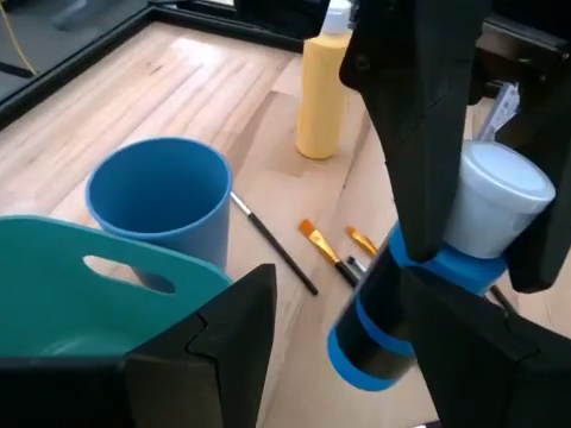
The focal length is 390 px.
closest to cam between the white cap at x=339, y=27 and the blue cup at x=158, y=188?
The blue cup
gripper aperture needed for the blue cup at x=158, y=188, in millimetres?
87 mm
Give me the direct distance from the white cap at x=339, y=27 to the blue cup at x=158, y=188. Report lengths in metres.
0.212 m
